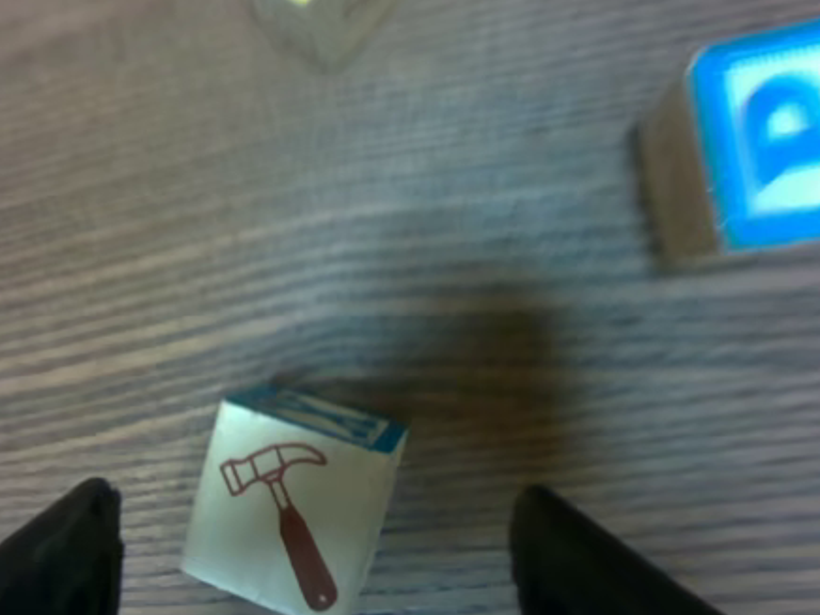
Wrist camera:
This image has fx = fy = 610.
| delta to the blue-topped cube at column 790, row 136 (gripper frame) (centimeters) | right by 6; up by 6; forward by 2 |
